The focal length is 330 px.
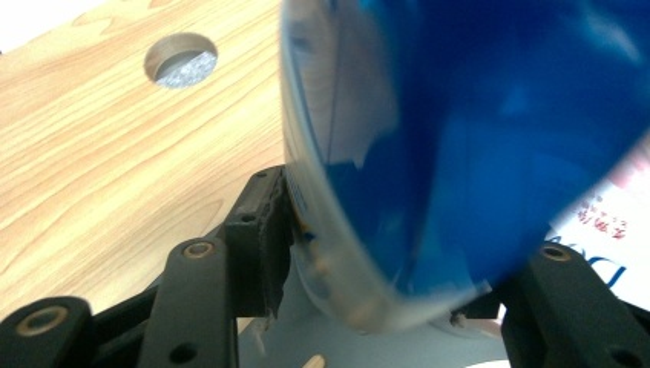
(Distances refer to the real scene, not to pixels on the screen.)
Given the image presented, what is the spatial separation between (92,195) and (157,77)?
90mm

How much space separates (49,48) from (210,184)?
6.37 inches

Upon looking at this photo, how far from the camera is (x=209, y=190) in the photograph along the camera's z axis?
192 millimetres

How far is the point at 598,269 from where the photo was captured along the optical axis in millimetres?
108

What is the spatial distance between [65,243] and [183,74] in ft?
0.416

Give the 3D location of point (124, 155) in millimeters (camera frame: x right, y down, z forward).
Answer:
(-121, -18, 200)

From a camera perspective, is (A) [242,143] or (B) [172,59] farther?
(B) [172,59]

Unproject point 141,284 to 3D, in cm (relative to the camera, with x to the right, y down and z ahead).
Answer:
(-9.5, 5.2, 17.1)

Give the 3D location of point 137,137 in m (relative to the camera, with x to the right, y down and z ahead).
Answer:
(-0.116, -0.029, 0.205)

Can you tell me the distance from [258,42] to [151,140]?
0.100 metres

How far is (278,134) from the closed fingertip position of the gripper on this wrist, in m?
0.109

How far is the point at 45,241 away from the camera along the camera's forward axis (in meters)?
0.178

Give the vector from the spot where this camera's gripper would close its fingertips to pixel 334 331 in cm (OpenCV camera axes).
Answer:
(-0.5, 6.5, 5.0)

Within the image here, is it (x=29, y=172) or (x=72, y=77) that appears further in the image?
(x=72, y=77)

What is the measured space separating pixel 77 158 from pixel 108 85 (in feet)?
0.181

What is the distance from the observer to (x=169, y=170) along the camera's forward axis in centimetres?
19.6

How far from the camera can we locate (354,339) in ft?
0.533

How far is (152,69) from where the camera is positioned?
23.0 centimetres

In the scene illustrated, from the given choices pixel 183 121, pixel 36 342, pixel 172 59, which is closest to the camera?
pixel 36 342

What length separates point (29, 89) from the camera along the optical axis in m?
0.217

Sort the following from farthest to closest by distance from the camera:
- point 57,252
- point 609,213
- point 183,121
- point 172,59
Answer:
point 172,59
point 183,121
point 57,252
point 609,213

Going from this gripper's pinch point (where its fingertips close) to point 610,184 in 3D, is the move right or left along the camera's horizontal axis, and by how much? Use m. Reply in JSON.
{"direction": "right", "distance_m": 0.094}

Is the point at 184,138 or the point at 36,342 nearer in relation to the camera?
the point at 36,342

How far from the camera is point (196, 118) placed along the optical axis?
211 mm

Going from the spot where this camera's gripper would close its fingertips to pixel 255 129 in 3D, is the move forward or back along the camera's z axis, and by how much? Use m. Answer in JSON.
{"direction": "forward", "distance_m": 0.095}

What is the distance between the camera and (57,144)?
0.201 metres

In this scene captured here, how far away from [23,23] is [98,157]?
0.440ft
